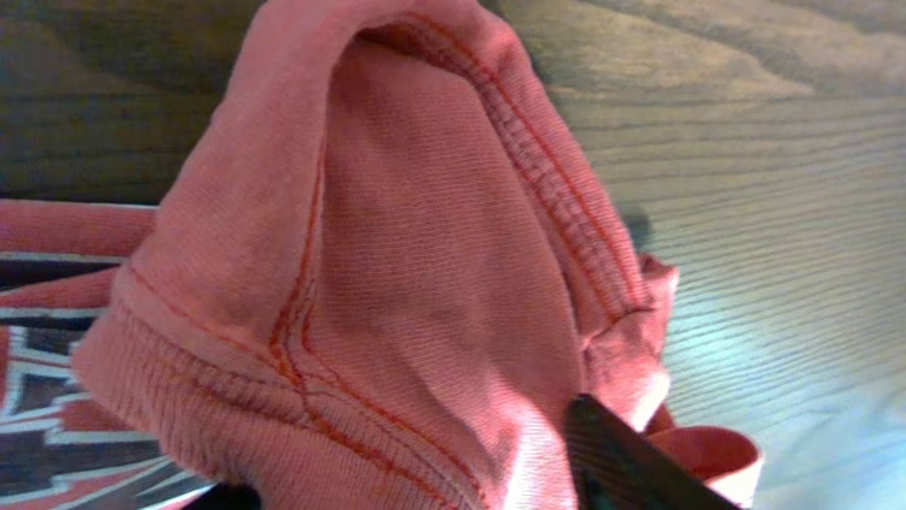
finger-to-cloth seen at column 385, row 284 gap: 31mm
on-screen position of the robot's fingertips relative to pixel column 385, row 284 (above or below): below
